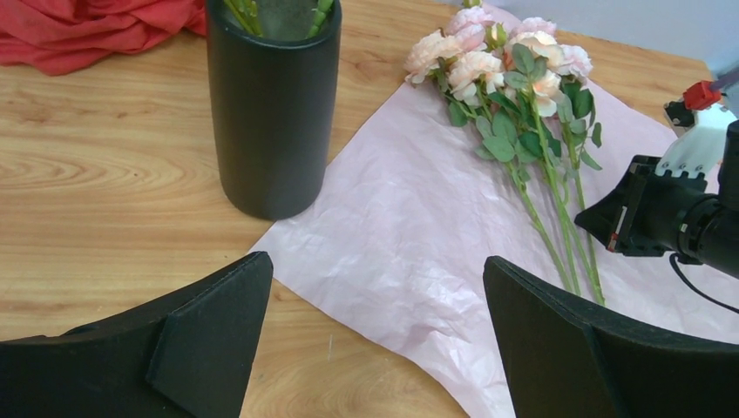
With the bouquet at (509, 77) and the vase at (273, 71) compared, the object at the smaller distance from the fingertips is the vase.
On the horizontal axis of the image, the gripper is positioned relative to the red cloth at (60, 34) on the right.
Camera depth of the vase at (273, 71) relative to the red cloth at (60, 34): closer.
